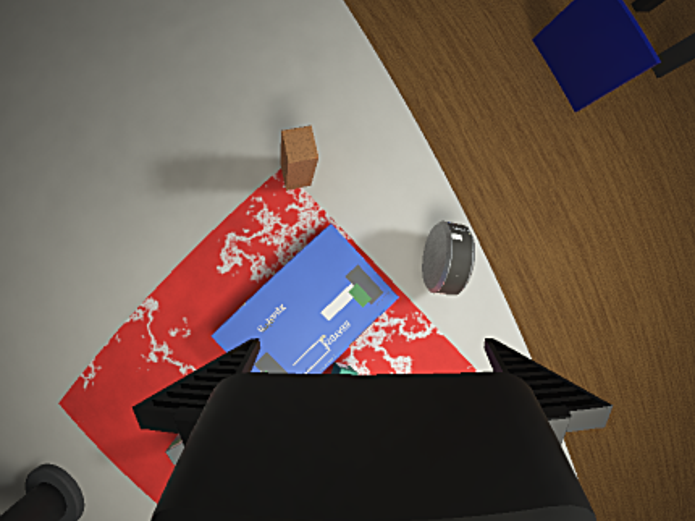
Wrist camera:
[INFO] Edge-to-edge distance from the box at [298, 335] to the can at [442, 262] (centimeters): 3.6
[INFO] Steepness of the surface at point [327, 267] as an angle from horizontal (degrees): 0
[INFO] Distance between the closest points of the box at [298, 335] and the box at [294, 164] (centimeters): 5.6
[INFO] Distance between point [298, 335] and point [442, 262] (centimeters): 17.9
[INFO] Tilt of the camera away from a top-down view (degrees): 11
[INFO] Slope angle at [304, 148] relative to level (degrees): 0
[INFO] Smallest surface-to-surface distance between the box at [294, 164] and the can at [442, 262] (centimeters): 15.3
